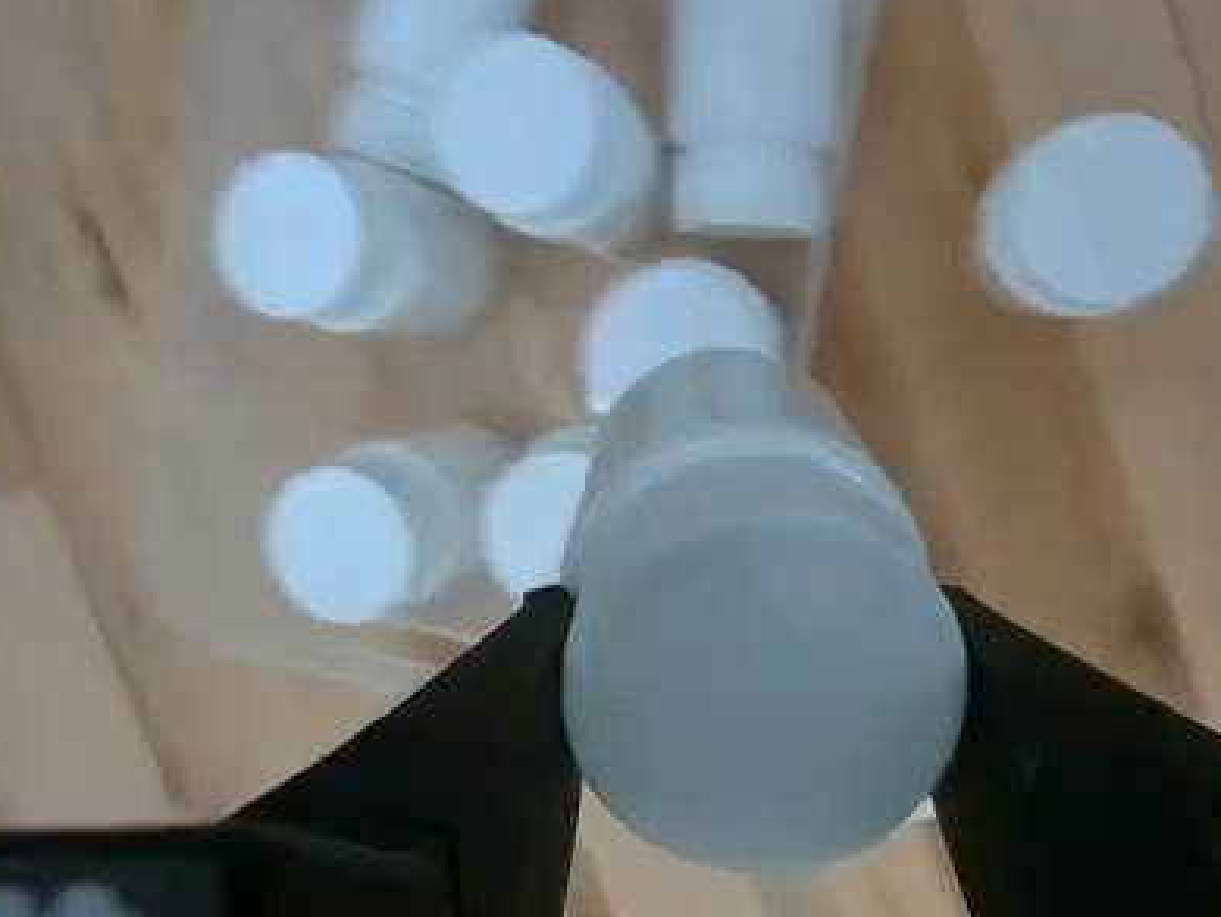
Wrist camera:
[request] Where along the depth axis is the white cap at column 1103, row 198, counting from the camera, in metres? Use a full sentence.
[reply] The white cap at column 1103, row 198 is at a depth of 0.19 metres.
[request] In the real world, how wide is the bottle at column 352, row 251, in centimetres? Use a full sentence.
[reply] The bottle at column 352, row 251 is approximately 4 centimetres in width.
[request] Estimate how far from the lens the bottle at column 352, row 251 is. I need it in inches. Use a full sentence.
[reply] In this image, the depth of the bottle at column 352, row 251 is roughly 8 inches.
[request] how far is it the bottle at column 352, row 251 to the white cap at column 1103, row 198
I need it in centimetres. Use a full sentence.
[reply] The Euclidean distance from the bottle at column 352, row 251 to the white cap at column 1103, row 198 measures 15 centimetres.
